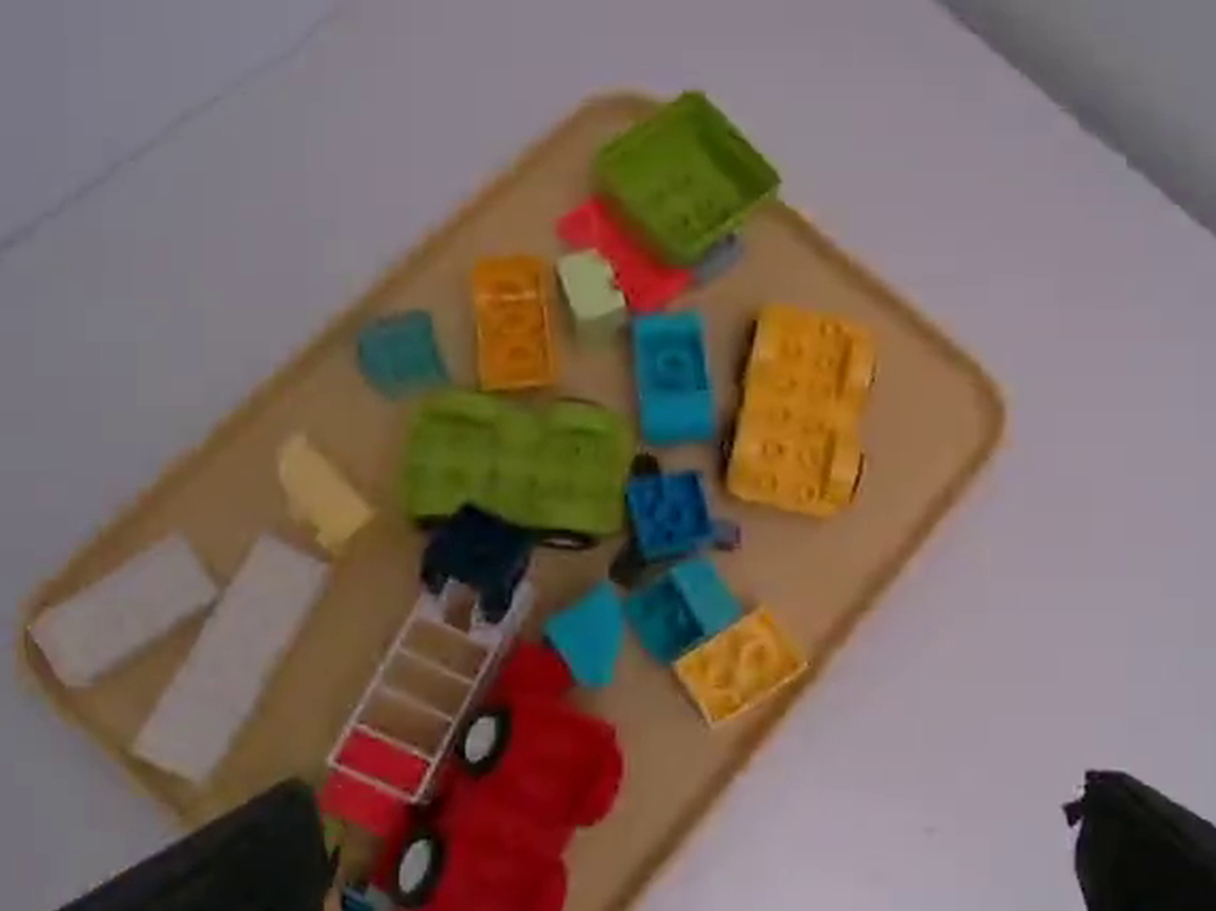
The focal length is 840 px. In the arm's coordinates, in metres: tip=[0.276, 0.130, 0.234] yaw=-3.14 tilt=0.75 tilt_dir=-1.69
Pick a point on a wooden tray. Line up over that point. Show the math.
Wooden tray: at (948, 513)
Spot straight below the gripper: (632, 783)
Error right in the picture ≈ 0.147 m
Error up in the picture ≈ 0.123 m
Picture right, in the arm's axes = (cos(yaw), sin(yaw)) = (cos(-3.14), sin(-3.14)) = (-1.000, -0.002)
Picture up, in the arm's axes = (-sin(yaw), cos(yaw)) = (0.002, -1.000)
Move = error right × picture right + error up × picture up = 0.147 × (-1.000, -0.002) + 0.123 × (0.002, -1.000) = (-0.147, -0.123) m
Goal = tip + move = (0.276, 0.130) + (-0.147, -0.123) = (0.129, 0.007) m
Distance to move = √((-0.147)² + (-0.123)²) = 0.192 m
Lined up before the move (within 0.02 m)? 0.192 ≥ 0.02, so no
